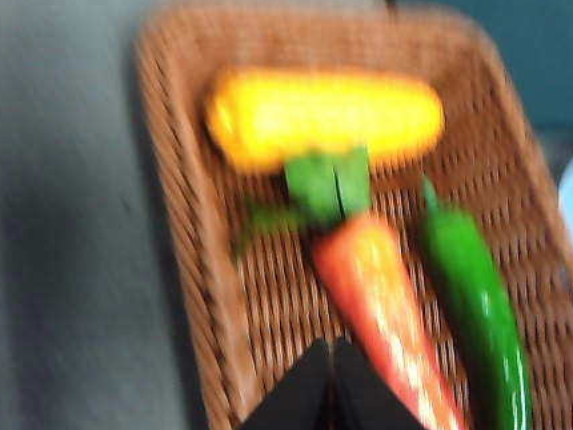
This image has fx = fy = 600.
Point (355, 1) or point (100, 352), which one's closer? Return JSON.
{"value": "point (100, 352)"}
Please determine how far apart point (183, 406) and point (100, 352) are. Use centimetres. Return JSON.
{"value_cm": 4.2}
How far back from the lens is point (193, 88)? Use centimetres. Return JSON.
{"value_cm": 28.8}
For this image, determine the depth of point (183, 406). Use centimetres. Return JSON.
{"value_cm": 27.0}
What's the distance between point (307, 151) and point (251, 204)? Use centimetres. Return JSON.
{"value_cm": 4.2}
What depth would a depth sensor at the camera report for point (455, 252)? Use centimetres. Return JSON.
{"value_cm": 30.0}
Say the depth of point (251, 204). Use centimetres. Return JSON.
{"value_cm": 30.1}
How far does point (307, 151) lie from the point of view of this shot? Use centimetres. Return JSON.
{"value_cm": 27.9}
